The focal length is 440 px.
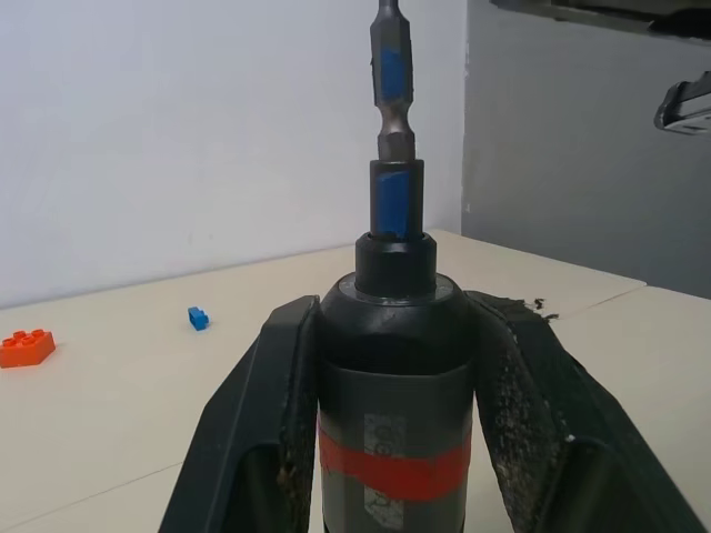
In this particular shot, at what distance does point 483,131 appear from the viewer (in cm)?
88.5

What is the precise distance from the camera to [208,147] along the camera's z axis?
67.6cm

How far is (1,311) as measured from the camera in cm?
53.6

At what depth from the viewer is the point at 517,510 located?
0.07 metres

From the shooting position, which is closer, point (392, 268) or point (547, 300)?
point (392, 268)

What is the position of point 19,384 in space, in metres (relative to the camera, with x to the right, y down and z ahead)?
(-0.296, 0.104, 0.380)

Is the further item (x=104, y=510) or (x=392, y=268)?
(x=104, y=510)

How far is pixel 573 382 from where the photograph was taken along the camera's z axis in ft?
0.21

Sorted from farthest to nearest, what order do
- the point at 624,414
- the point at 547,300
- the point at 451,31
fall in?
the point at 451,31
the point at 547,300
the point at 624,414

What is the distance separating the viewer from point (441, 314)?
0.08 m

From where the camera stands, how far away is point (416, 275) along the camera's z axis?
0.08 meters

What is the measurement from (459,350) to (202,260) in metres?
0.69

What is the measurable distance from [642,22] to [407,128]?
2.68 inches

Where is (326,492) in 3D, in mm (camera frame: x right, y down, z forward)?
(-7, 51, 98)

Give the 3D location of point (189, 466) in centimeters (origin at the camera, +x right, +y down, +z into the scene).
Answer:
(-2.3, 2.7, 6.0)

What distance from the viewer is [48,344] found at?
0.43 m

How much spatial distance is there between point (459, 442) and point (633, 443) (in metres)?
0.03

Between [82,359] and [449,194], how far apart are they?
74.6 cm

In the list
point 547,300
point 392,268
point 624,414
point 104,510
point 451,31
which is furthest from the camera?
point 451,31

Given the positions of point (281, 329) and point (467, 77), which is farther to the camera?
point (467, 77)

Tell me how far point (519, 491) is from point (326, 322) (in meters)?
0.04

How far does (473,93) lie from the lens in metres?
0.88
